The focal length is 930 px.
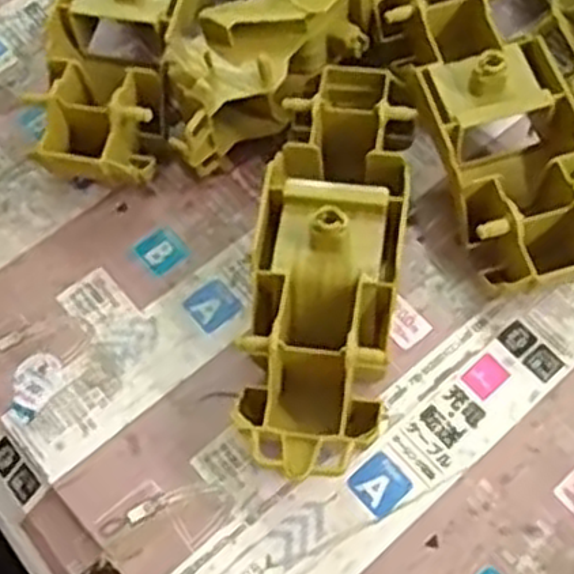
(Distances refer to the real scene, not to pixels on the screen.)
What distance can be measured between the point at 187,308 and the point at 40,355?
0.212ft

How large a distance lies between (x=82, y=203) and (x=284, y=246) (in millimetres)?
118

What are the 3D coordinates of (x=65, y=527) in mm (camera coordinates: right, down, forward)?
(-87, 95, 370)

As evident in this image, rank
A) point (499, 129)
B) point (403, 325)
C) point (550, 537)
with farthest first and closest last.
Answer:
point (499, 129)
point (403, 325)
point (550, 537)

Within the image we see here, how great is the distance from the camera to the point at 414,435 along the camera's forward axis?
373 mm

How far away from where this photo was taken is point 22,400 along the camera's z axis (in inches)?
15.32

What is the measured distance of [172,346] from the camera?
0.40m

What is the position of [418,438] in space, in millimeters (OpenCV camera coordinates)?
(53, 61, 373)

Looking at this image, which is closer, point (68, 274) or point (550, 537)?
point (550, 537)

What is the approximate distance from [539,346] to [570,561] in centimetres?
8.7

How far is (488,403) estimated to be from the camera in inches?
14.86

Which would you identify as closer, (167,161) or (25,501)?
(25,501)

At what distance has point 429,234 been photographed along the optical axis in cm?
41.1

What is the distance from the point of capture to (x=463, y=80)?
1.287 feet

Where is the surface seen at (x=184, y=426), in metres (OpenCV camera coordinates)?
(-0.041, 0.056, 0.379)

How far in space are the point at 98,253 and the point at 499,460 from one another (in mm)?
195

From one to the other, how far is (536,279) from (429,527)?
0.10m

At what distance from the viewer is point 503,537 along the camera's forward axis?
0.35 metres

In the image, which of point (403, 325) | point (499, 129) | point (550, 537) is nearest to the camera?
point (550, 537)

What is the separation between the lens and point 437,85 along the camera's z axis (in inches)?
15.34

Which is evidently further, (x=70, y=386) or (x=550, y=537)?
(x=70, y=386)

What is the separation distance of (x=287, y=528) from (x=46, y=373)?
0.12 meters

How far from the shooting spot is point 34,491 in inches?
14.90
